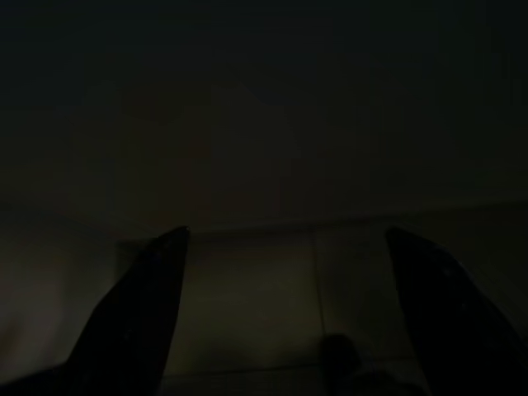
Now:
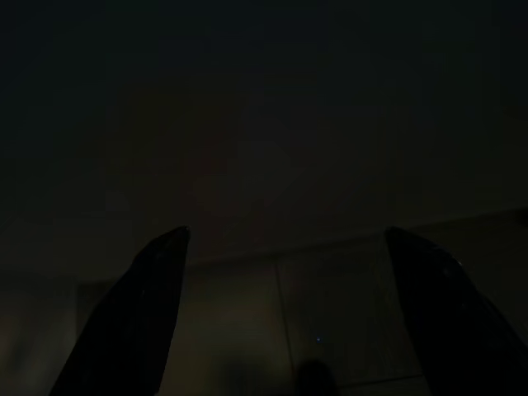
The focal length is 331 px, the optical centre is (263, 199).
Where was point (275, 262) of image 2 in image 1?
[311, 234]
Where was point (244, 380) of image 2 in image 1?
[278, 349]
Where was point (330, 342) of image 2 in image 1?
[365, 315]
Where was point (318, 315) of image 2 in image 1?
[354, 288]
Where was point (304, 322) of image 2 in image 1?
[340, 294]
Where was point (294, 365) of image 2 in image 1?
[329, 337]
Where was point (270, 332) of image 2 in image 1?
[305, 303]
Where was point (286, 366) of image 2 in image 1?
[321, 337]
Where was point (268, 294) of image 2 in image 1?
[304, 266]
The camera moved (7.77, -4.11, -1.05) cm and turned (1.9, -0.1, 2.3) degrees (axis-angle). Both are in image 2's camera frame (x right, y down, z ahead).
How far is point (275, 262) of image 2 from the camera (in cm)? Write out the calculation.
Match in image 1: (311, 234)
Lens distortion: small
With the camera's turn undone = (311, 234) rotated by (-1.9, 0.1, -2.3) degrees = (313, 243)
Parallax in x = 313 - 275 = 38 px
Pixels from centre = 313 - 263 = 50 px
Depth = (focal length * move right - pixels from centre * move ahead) / parallax = (331 * 7.77 - 50 * (-1.05)) / 38 = (2571.87 - (-52.5)) / 38 = 2624.37 / 38 = 69.1 cm
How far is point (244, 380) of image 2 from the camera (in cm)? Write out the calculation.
Match in image 1: (278, 349)
Lens distortion: small
With the camera's turn undone = (278, 349) rotated by (-1.9, 0.1, -2.3) degrees = (285, 362)
Parallax in x = 285 - 244 = 41 px
Pixels from centre = 285 - 263 = 22 px
Depth = (focal length * move right - pixels from centre * move ahead) / parallax = (331 * 7.77 - 22 * (-1.05)) / 41 = (2571.87 - (-23.1)) / 41 = 2594.97 / 41 = 63.3 cm
